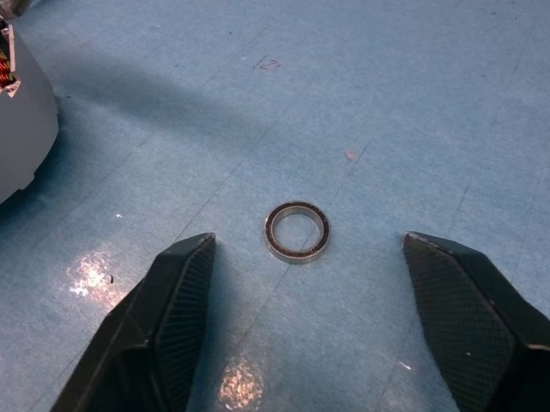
Operator: depth from camera for pixel column 223, row 209
Robot: The depth is 11.6 cm.
Operator: depth from camera for pixel column 485, row 178
Robot: The depth is 12.0 cm.
Operator: depth from camera for pixel column 186, row 209
Robot: The depth is 11.7 cm.
Operator: depth from camera for pixel column 159, row 281
Robot: The depth is 7.2 cm.
Operator: depth from camera for pixel column 431, row 398
Robot: The depth is 8.3 cm.
Operator: depth from camera for pixel column 223, row 228
Robot: The depth is 11.2 cm.
